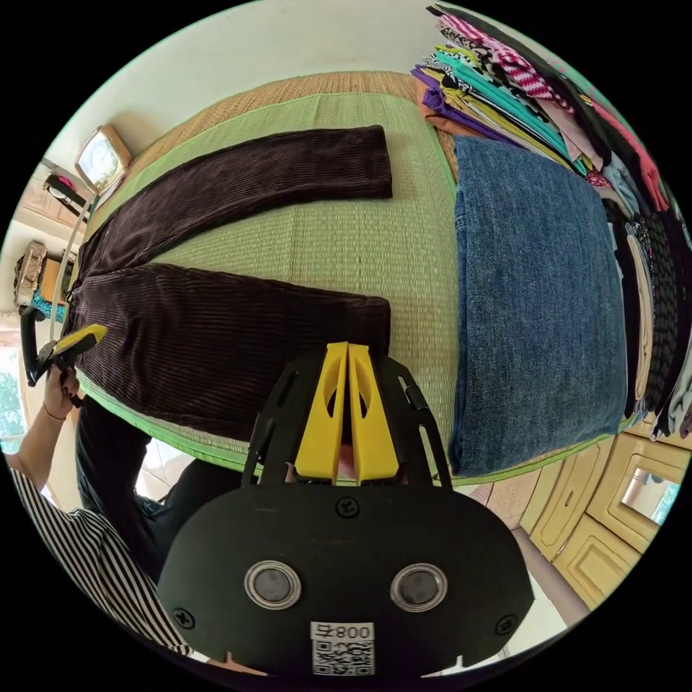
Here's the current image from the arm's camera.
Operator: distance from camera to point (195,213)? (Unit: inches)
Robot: I'd estimate 8.0 inches.
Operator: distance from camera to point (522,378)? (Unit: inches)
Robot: I'd estimate 5.6 inches.
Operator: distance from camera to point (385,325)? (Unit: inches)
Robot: I'd estimate 6.8 inches.
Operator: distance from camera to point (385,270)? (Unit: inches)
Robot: I'd estimate 7.3 inches.
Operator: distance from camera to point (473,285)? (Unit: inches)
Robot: I'd estimate 5.8 inches.
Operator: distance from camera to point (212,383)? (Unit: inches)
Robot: I'd estimate 7.4 inches.
